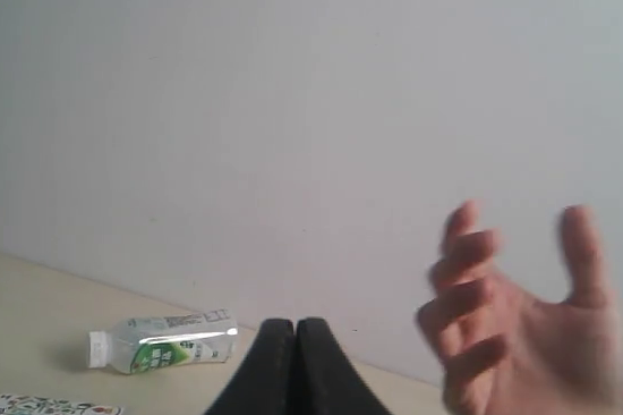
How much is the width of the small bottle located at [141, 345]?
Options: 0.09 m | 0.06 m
0.06 m
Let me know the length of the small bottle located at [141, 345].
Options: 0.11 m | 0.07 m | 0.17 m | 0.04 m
0.17 m
